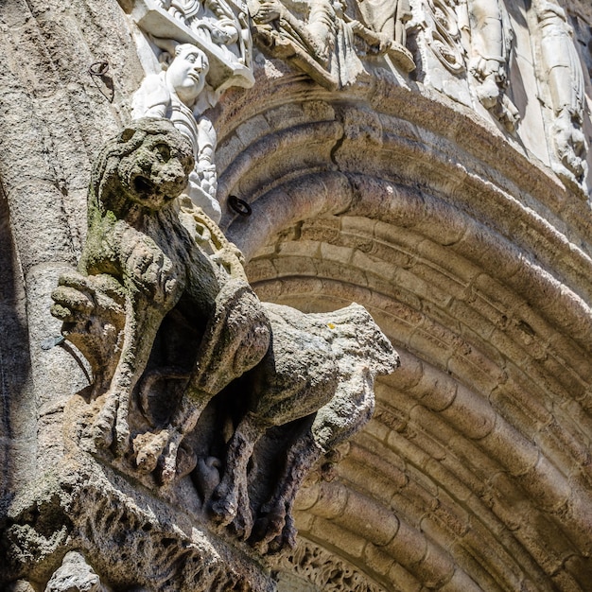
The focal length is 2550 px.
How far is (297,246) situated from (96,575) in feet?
18.5

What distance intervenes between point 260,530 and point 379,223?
17.1 ft

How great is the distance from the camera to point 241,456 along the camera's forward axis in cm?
646

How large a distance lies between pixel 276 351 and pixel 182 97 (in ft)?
6.21

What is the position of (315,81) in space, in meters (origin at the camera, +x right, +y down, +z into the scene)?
(0.08, -0.88, 10.49)

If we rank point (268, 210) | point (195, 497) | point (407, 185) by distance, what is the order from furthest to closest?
point (407, 185), point (268, 210), point (195, 497)

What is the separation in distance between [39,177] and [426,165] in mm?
4836

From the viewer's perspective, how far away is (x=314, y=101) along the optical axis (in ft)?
34.9

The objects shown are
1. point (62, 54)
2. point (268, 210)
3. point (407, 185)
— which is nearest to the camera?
point (62, 54)

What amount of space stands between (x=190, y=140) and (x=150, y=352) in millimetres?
1860

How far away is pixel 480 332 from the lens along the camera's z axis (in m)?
12.6

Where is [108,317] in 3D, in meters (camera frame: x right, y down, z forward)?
(-0.44, 0.05, 6.00)

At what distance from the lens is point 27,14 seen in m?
8.17

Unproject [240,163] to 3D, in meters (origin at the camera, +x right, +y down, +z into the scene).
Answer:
(-0.20, -0.49, 9.41)

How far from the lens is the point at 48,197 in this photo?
692 centimetres

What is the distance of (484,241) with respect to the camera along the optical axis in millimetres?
12031

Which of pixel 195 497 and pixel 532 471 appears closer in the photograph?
pixel 195 497

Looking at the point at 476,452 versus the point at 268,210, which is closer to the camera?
the point at 268,210

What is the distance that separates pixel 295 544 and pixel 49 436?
1016mm

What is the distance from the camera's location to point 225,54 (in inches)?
353

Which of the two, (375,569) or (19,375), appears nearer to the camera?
(19,375)

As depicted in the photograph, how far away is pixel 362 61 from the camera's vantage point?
11312mm

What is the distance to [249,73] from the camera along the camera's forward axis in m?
9.14
